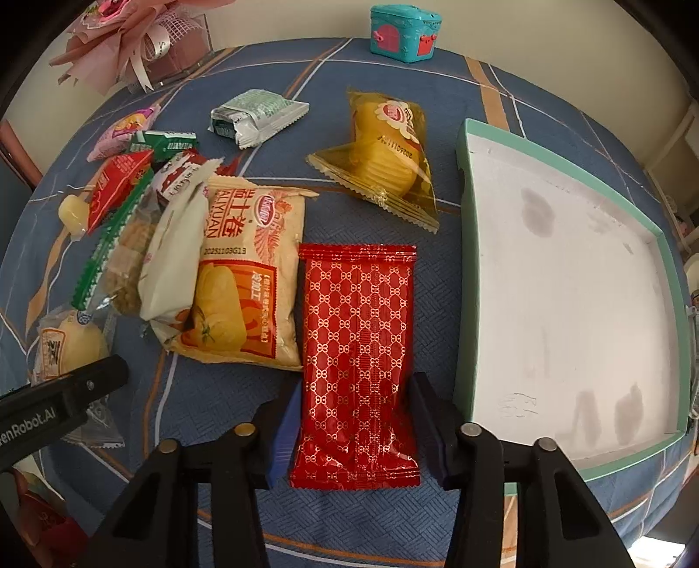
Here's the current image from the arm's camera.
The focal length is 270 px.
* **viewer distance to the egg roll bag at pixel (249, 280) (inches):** 4.2
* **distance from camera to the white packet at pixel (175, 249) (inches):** 2.9
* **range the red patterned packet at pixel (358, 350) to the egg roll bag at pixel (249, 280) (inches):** 2.2
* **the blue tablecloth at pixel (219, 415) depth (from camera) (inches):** 4.5
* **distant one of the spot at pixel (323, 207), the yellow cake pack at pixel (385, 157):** spot at pixel (323, 207)
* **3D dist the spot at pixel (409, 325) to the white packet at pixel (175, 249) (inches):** 3.9
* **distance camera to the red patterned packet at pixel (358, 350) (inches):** 4.6
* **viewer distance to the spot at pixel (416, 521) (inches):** 3.9
